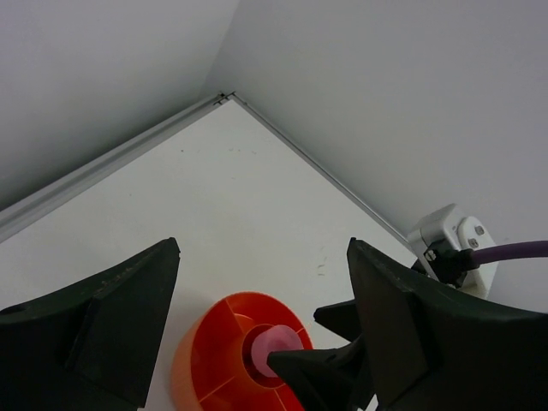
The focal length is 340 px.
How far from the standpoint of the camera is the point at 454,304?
0.074 m

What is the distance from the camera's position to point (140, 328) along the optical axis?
111 millimetres

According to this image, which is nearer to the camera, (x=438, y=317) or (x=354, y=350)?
(x=438, y=317)

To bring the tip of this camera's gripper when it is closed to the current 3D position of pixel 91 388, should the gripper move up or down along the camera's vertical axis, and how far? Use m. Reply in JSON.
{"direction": "down", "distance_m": 0.026}

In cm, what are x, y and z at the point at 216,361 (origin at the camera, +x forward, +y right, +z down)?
(34.5, -6.3, 16.1)

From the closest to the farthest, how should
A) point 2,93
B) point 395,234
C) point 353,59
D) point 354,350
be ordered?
point 354,350
point 2,93
point 353,59
point 395,234

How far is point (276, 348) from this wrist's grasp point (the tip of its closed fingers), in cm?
18.6

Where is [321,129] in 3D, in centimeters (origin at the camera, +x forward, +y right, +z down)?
(77.6, 10.2, -17.7)

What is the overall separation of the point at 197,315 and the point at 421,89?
572mm

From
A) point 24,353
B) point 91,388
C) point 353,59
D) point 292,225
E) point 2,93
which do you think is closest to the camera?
point 24,353

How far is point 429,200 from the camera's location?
761 millimetres

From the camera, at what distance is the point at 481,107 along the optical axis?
62.0 centimetres

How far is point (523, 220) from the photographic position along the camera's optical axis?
0.700 metres

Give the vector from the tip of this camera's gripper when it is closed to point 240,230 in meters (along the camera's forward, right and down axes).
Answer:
(0.392, -0.053, 0.021)

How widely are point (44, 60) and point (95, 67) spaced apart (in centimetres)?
8.3

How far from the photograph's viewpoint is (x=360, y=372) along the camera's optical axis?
185 millimetres

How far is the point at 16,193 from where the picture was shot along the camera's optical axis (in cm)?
51.0

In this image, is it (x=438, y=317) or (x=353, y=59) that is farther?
(x=353, y=59)

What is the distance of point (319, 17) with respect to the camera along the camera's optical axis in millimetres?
651

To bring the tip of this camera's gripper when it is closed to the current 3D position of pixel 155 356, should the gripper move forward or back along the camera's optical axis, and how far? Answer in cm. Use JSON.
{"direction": "back", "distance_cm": 2.3}

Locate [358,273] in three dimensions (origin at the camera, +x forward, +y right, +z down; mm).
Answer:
(135, 33, 27)

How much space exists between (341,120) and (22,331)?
74.0 centimetres

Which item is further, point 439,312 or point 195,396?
point 195,396

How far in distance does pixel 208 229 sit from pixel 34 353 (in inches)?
17.94

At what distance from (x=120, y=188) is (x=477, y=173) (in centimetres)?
67.3

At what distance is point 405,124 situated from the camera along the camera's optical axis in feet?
2.274

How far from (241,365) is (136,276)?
23.8cm
